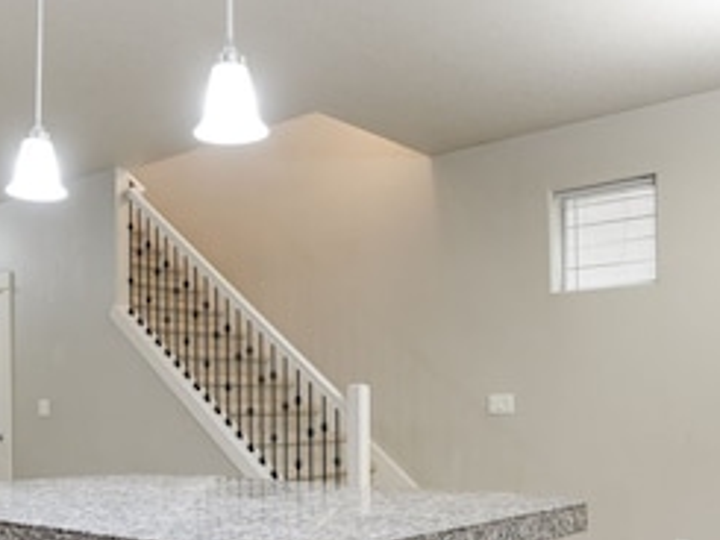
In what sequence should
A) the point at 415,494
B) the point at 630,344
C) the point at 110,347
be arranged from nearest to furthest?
the point at 415,494 → the point at 630,344 → the point at 110,347

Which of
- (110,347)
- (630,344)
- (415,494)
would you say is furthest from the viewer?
(110,347)

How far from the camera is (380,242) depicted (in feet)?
20.2

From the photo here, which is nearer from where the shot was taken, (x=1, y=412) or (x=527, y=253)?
(x=527, y=253)

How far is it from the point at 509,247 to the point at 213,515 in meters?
4.17

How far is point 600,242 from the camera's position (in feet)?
17.5

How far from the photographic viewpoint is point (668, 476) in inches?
191

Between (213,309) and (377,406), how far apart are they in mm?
1338

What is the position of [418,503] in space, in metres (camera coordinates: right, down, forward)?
(0.11, 0.46, 1.68)

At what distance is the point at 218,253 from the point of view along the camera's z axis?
724 cm

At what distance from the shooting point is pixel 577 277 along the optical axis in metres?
5.37

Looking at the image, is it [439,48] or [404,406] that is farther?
[404,406]

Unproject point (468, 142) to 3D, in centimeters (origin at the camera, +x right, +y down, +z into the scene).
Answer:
(63, -74, 566)

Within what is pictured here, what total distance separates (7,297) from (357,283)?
2.79m

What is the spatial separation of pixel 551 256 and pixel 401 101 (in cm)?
130

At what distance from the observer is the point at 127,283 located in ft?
19.7

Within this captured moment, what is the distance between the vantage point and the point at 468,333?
5.61 m

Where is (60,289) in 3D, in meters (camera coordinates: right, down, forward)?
(-2.22, 0.15, 6.35)

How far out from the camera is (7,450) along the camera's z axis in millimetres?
6496

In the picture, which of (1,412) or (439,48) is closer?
(439,48)

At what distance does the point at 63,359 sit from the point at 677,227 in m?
4.14

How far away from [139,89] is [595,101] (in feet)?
7.89

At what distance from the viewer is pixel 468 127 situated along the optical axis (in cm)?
538
